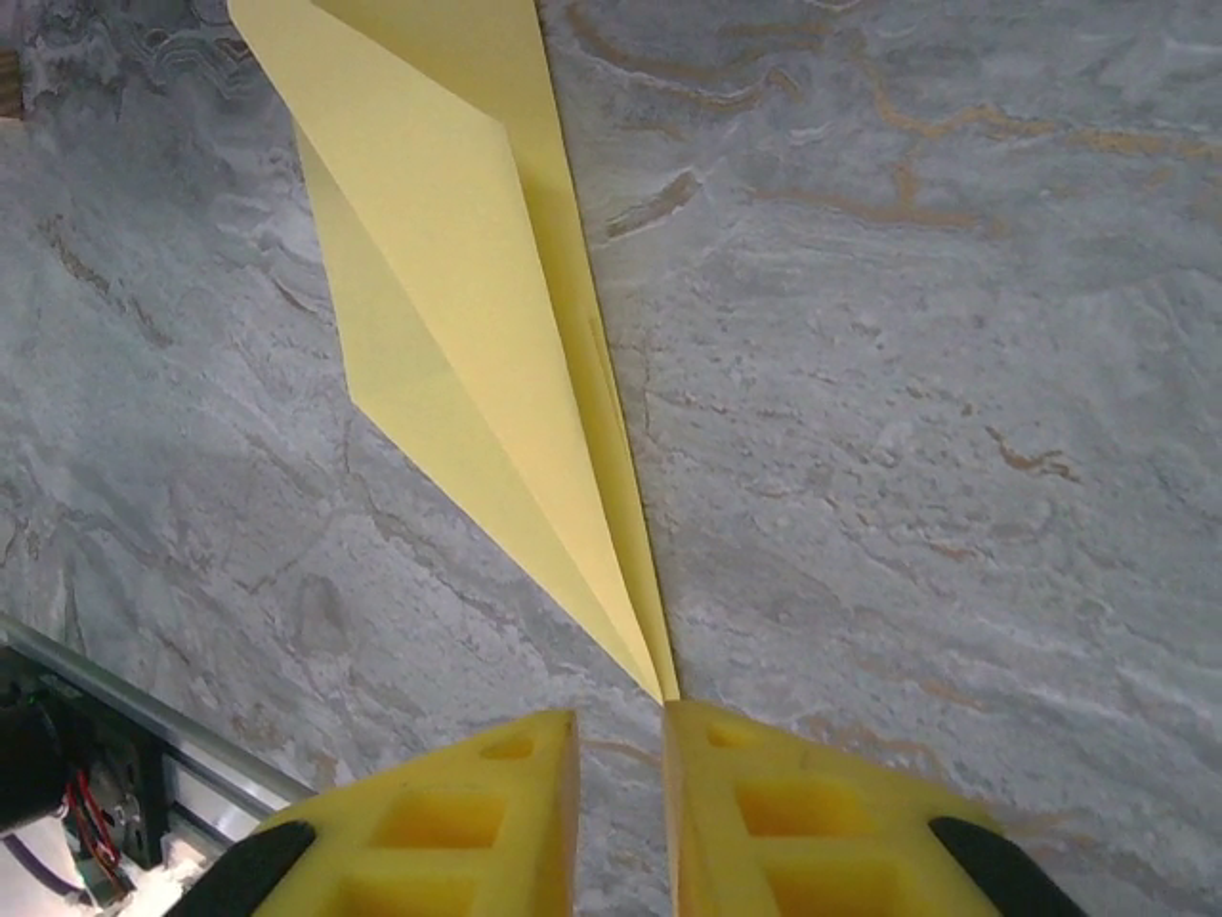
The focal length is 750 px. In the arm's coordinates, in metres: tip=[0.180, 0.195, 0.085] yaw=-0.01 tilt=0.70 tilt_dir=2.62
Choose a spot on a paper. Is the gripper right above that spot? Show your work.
Paper: pixel (422, 104)
Where the gripper would land: (829, 594)
Gap right in the image ≈ -0.082 m
Gap up in the image ≈ 0.106 m
Image right, in the arm's axes = (cos(yaw), sin(yaw)) = (cos(-0.01), sin(-0.01)) = (1.000, -0.010)
Image up, in the arm's axes = (-sin(yaw), cos(yaw)) = (0.010, 1.000)
Move = gap right × image right + gap up × image up = -0.082 × (1.000, -0.010) + 0.106 × (0.010, 1.000) = (-0.081, 0.107) m
New position = tip + move = (0.180, 0.195) + (-0.081, 0.107) = (0.099, 0.302) m
Length of the move = √((-0.081)² + 0.107²) = 0.134 m
Lined up (within 0.02 m)? 0.134 ≥ 0.02, so no
